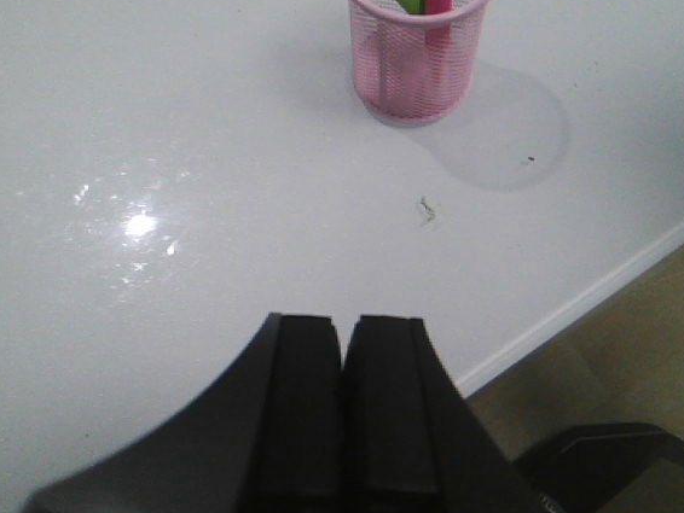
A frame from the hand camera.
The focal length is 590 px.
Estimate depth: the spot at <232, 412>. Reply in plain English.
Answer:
Along the camera's viewing axis, the spot at <232, 412> is 8.3 cm out.
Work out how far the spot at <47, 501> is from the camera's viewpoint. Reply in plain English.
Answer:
The estimated depth of the spot at <47, 501> from the camera is 6.3 cm.
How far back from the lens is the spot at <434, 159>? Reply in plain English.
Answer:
The depth of the spot at <434, 159> is 38.1 cm.
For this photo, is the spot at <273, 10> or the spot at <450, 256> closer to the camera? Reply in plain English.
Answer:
Depth-wise, of the spot at <273, 10> and the spot at <450, 256>, the nearer is the spot at <450, 256>.
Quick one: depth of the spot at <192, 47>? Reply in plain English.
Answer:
Seen from the camera, the spot at <192, 47> lies at a depth of 42.3 cm.
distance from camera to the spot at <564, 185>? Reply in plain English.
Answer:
The range from the camera to the spot at <564, 185> is 37.0 cm.
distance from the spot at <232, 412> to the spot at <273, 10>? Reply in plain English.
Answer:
Measured point to point, the spot at <232, 412> and the spot at <273, 10> are 40.3 cm apart.
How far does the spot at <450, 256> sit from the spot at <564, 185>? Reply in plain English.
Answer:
The spot at <450, 256> lies at a distance from the spot at <564, 185> of about 8.7 cm.
